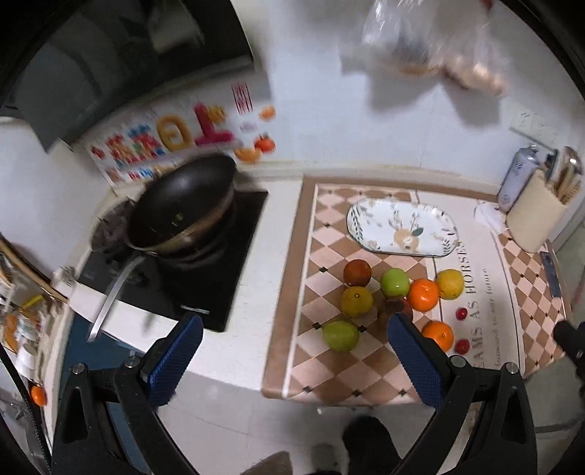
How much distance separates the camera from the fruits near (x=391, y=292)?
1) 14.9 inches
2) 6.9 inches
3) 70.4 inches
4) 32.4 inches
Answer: 1
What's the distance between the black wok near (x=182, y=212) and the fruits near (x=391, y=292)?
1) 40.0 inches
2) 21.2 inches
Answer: 2
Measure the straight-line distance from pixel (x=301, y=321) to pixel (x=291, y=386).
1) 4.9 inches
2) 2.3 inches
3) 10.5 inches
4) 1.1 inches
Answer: 1
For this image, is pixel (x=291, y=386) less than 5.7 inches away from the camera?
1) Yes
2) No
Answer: 2
